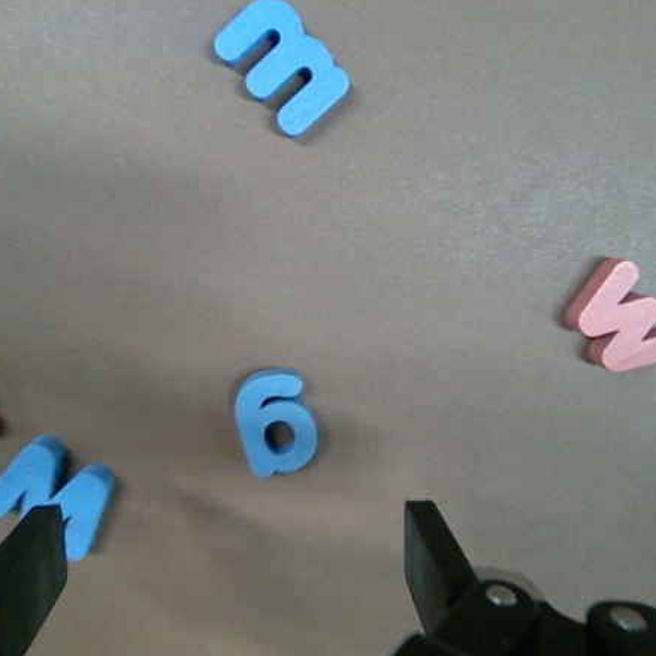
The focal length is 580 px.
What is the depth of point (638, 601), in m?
0.197
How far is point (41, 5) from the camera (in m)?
0.171
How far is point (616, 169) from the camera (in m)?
0.175
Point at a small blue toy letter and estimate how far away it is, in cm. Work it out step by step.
Pixel: (295, 54)
Edge pixels: (240, 14), (325, 112)
Size in the image = √((325 − 240)² + (112 − 14)²) = 130 px
Physical size ≈ 3.7 cm
Depth = focal length × physical size / size in the image = 580 × 3.7 / 130 = 16.5 cm
